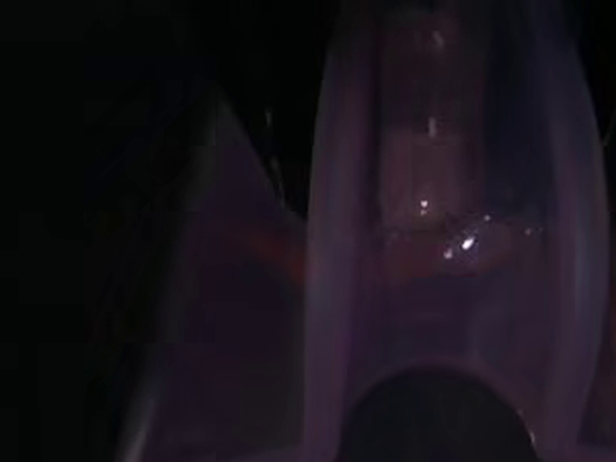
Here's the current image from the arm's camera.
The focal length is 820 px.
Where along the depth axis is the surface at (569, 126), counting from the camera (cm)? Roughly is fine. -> 7 cm
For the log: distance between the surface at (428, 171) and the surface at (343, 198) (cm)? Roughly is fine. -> 1 cm
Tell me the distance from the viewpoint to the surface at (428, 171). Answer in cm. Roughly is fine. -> 8 cm
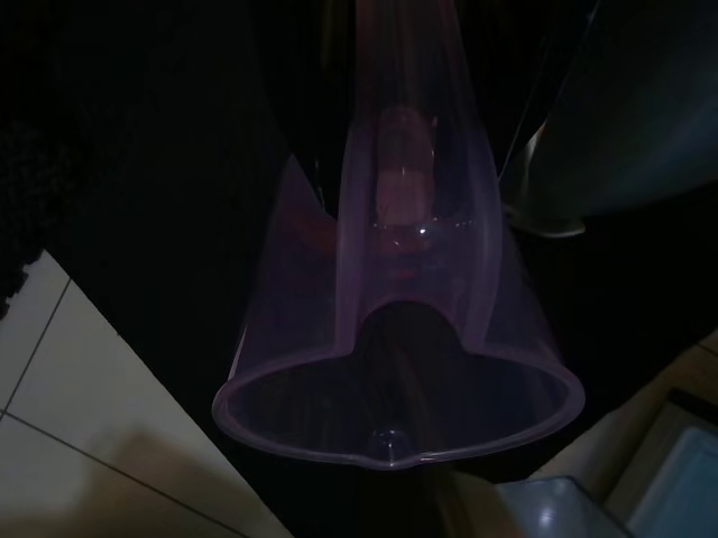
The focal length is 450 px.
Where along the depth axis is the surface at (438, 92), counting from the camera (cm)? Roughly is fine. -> 7 cm
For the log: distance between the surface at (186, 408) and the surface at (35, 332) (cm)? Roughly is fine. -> 26 cm
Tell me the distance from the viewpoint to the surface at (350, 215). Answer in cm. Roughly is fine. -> 7 cm
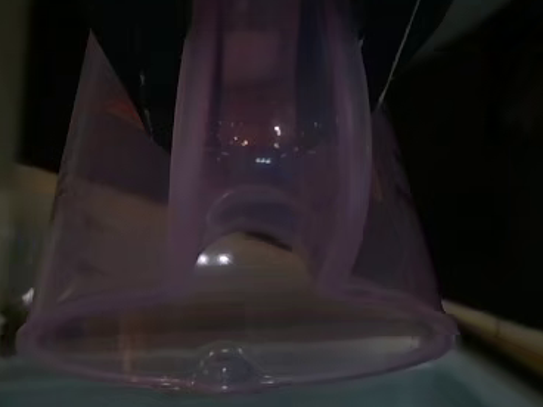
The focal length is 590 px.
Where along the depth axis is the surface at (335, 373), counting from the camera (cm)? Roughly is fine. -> 14 cm
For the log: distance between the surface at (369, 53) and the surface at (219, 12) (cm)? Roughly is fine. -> 2 cm
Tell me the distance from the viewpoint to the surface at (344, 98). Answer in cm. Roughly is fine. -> 7 cm
